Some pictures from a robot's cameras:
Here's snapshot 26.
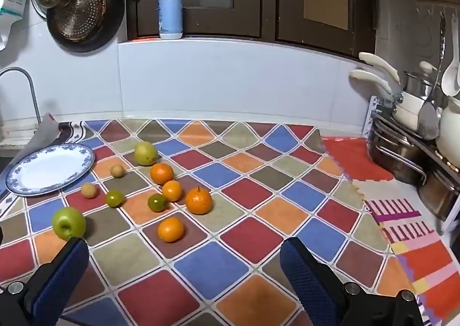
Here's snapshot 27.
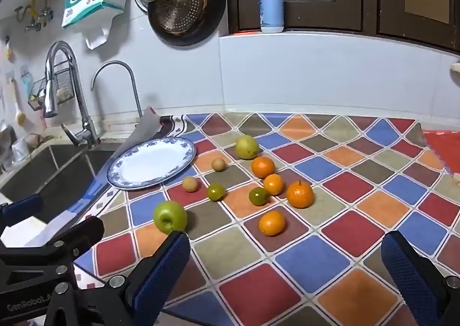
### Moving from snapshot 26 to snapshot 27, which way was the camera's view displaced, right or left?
Left

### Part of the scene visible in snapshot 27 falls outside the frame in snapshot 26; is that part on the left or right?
Left

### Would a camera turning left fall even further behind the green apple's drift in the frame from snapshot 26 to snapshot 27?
Yes

